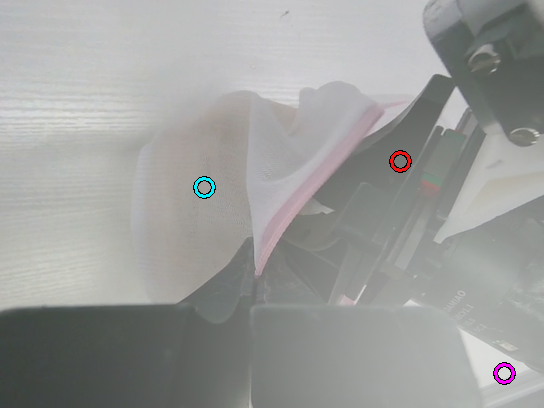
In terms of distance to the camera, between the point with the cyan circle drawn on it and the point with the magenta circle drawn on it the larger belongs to the point with the magenta circle drawn on it.
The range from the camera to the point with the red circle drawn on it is 15.8 cm.
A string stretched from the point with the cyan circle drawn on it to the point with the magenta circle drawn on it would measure 46.1 cm.
